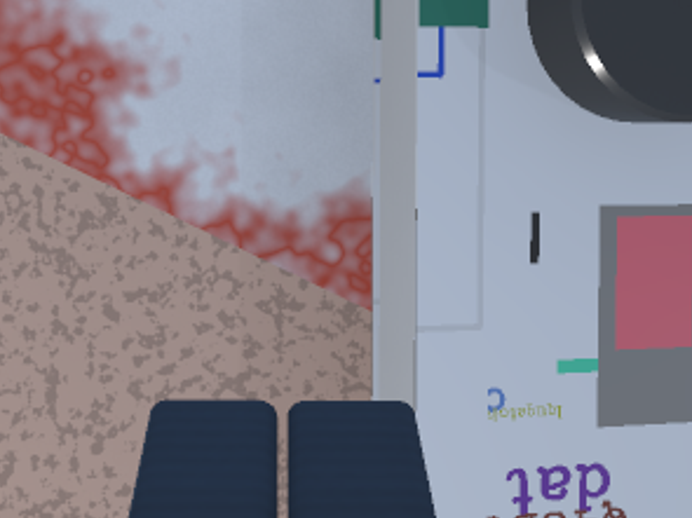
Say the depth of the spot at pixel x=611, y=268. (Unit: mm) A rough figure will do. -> Approximately 209 millimeters
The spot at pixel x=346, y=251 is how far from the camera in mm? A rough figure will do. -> Approximately 228 millimeters
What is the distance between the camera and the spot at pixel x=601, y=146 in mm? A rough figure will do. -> Approximately 205 millimeters
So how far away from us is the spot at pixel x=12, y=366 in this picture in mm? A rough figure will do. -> Approximately 214 millimeters
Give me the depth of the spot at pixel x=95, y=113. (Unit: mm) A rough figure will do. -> Approximately 211 millimeters
